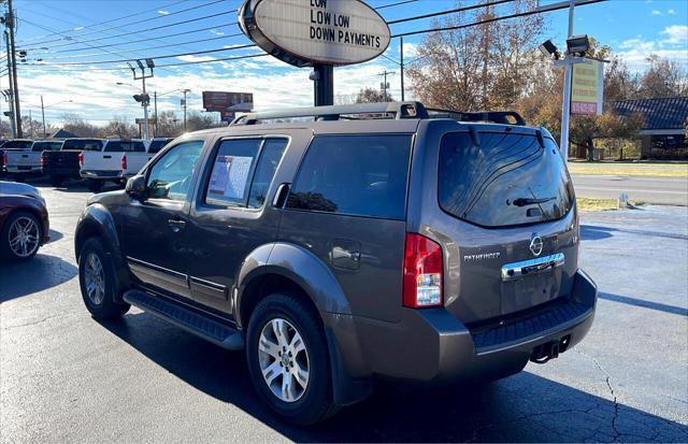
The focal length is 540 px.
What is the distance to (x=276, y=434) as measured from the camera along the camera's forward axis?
11.1 ft

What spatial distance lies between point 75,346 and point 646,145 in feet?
171

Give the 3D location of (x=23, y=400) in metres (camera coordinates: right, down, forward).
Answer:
(-2.26, 1.25, 3.83)

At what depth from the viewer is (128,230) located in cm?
500

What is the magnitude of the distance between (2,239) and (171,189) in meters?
4.98

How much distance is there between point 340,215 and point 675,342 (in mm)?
3689

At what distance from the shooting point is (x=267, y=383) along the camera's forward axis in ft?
11.9

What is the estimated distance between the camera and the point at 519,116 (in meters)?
3.90

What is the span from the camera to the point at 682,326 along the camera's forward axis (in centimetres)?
537

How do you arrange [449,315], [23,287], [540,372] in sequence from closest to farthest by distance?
[449,315] → [540,372] → [23,287]

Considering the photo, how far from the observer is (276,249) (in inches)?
136

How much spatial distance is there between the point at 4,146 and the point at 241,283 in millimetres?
29148

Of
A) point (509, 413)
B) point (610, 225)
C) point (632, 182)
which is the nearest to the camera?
point (509, 413)

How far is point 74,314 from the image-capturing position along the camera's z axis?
19.0ft

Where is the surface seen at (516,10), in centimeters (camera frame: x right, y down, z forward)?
(592, -727, 1870)

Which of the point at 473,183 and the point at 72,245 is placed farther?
the point at 72,245

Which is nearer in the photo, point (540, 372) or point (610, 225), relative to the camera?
point (540, 372)

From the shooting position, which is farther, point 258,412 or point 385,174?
point 258,412

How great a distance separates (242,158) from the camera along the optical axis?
13.4 ft

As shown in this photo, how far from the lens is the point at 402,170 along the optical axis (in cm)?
302

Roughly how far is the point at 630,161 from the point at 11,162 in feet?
140

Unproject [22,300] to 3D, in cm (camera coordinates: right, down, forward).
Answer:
(-373, 91, 630)

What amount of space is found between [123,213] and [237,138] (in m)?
1.63
